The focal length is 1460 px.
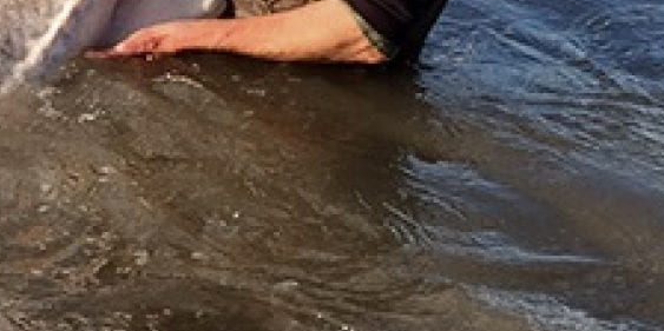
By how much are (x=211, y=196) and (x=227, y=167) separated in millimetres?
180

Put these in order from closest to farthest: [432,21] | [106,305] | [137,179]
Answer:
[106,305], [137,179], [432,21]

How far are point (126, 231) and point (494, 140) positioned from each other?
1220 millimetres

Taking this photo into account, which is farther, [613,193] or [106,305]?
[613,193]

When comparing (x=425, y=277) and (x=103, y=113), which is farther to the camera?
(x=103, y=113)

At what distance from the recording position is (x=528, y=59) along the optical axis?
4.81 m

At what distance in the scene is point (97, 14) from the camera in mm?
4268

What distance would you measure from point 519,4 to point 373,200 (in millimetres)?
1757

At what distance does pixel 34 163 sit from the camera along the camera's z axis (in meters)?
3.73

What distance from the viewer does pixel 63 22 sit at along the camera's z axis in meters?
4.19

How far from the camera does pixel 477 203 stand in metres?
3.81

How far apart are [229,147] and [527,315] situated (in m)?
1.08

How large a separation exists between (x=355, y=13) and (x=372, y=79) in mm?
361

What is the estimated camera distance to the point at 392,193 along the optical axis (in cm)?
383

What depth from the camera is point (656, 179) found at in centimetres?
400

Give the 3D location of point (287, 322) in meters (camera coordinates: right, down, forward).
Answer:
(-0.10, 0.34, 3.14)

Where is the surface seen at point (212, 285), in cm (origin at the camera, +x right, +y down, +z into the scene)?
(-27, 27, 325)

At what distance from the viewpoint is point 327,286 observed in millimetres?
3314

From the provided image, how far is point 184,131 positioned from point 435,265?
3.01ft

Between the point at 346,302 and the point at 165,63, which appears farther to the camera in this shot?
the point at 165,63

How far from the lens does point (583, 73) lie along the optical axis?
4.72 metres

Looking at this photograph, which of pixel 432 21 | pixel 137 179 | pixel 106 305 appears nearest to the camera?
pixel 106 305

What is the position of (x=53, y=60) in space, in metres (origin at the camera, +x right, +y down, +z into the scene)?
(-0.80, -0.30, 4.19)
